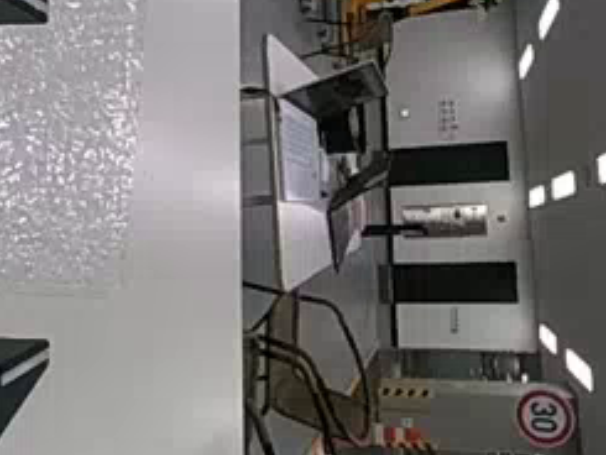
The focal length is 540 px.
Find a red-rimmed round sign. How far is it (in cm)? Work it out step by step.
Location: (545, 419)
Endpoints: (518, 417), (575, 417)
Size in pixels = 575 − 518 = 57 px
Physical size ≈ 43.1 cm
Depth = focal length × physical size ÷ size in pixels = 540 × 43.1 ÷ 57 = 408.3 cm
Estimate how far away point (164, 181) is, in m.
0.49
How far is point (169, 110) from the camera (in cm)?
51.3
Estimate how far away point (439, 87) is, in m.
6.71
